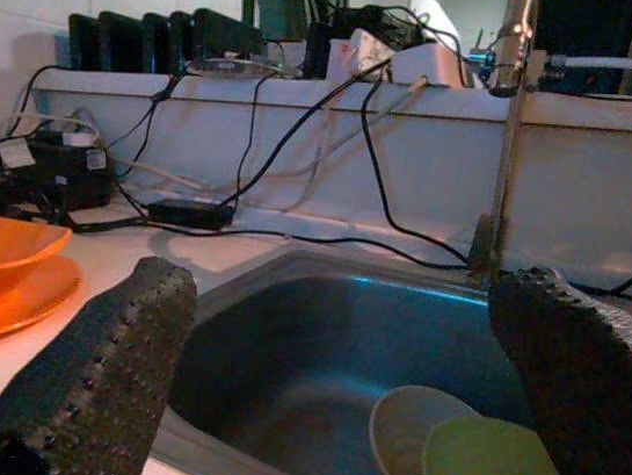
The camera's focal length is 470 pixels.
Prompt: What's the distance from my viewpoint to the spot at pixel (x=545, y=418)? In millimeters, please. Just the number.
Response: 83

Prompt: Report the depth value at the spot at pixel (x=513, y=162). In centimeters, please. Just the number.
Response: 53

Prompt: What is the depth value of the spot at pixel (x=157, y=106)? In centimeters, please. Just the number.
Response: 79

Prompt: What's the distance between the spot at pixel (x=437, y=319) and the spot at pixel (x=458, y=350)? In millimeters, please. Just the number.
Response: 42

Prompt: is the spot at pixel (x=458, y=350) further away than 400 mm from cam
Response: yes

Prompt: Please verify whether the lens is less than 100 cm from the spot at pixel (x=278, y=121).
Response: yes

